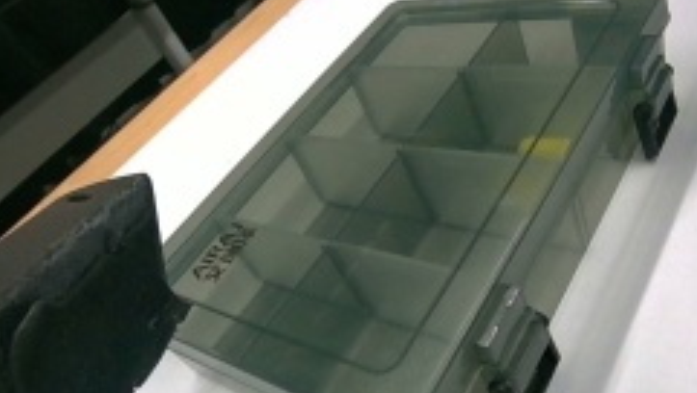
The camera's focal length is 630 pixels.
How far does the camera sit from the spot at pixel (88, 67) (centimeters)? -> I'd say 175.0 centimeters.
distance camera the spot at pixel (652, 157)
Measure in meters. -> Roughly 0.226 meters.
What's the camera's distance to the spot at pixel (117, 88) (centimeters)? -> That's 182.3 centimeters.
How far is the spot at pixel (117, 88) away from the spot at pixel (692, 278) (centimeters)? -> Roughly 182.9 centimeters in a straight line.
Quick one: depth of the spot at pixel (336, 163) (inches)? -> Roughly 10.4 inches.
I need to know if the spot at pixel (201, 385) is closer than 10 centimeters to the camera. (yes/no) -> No
